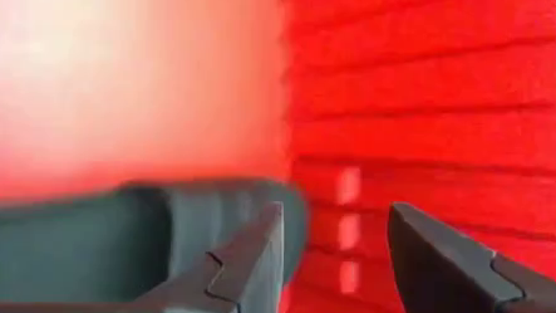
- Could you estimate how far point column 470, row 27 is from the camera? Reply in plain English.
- That's 21.2 cm.
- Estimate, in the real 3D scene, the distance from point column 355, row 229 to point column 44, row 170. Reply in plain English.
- Straight line: 18.4 cm.
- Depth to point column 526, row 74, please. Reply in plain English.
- About 19.5 cm from the camera.
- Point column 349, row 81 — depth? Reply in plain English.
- It's about 27.0 cm away.
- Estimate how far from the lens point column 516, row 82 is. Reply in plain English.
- Somewhere near 19.9 cm.
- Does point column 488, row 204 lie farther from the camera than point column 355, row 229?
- no
